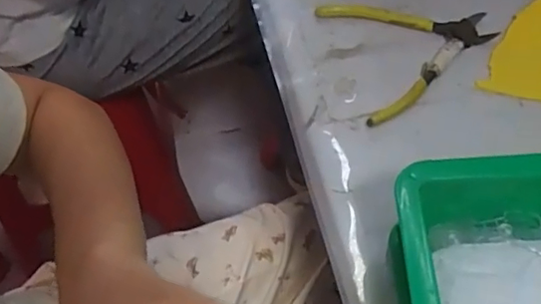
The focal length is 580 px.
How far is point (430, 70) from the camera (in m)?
0.483
